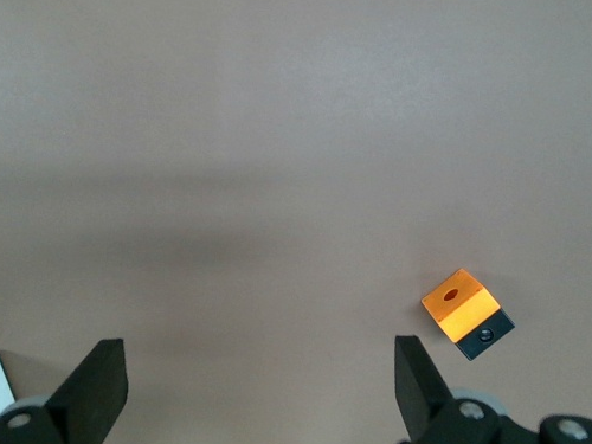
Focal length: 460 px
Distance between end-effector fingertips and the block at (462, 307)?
44.3 centimetres
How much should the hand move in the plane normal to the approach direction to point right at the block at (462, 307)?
right: 21.8 centimetres / down: 13.6 centimetres
